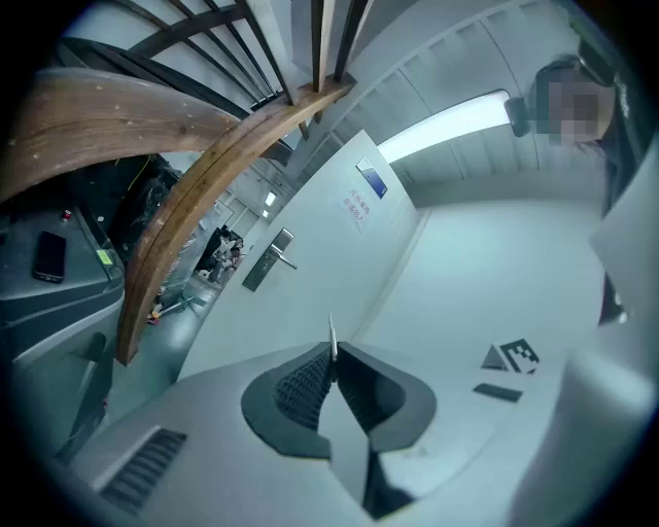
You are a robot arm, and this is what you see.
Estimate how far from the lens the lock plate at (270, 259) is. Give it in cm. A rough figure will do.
about 74 centimetres
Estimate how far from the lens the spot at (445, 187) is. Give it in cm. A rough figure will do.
about 125 centimetres
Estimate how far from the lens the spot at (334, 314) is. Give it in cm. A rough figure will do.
about 96 centimetres
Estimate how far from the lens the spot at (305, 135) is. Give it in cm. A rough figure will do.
about 143 centimetres
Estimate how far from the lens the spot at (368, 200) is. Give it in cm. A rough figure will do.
about 97 centimetres
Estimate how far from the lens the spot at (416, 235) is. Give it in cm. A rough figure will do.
about 121 centimetres
